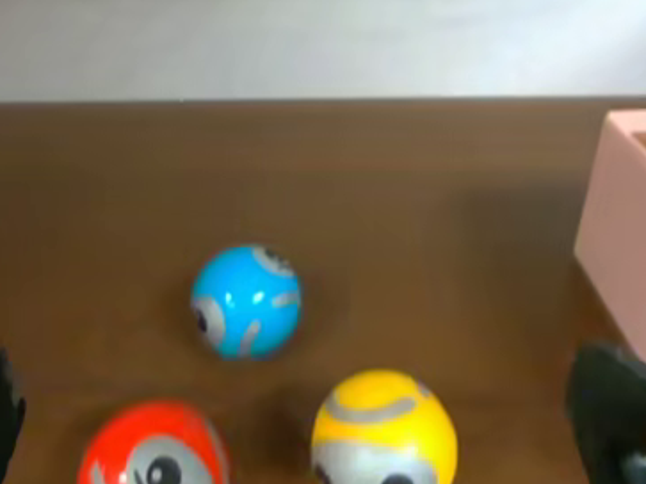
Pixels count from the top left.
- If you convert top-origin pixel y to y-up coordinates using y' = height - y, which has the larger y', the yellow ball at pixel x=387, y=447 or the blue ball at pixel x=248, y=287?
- the blue ball
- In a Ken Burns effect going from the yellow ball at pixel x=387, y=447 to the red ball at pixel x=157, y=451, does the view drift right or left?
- left
